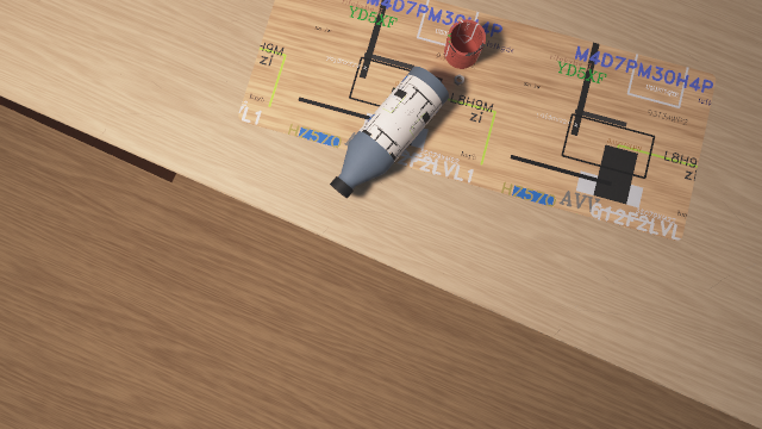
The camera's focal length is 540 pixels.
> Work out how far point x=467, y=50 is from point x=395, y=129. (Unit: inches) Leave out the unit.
6.8
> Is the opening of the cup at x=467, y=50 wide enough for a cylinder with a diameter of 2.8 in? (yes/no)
No
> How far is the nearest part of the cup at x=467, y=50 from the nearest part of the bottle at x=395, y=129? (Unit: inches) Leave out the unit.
1.9
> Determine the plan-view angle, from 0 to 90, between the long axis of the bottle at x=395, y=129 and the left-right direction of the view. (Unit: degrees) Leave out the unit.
50
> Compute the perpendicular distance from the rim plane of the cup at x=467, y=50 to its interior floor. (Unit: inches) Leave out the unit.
1.6
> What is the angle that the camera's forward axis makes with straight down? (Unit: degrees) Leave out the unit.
7
